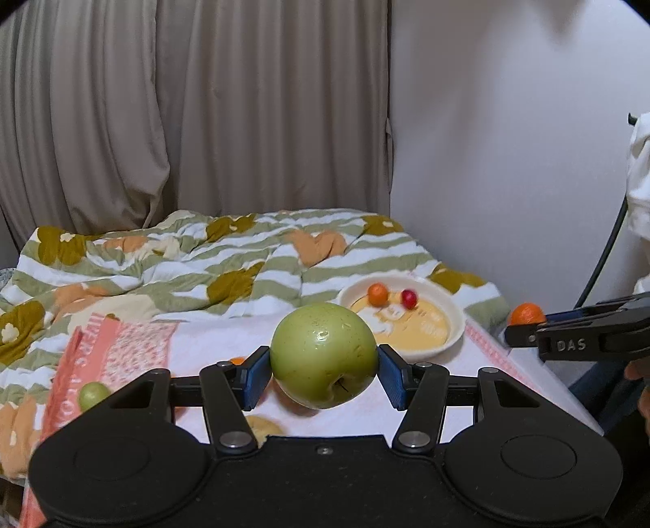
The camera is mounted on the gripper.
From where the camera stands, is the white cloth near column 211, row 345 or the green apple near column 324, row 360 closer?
the green apple
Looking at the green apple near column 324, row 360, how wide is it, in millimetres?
about 50 mm
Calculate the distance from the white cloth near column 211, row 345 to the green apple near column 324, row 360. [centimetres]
about 33.7 cm
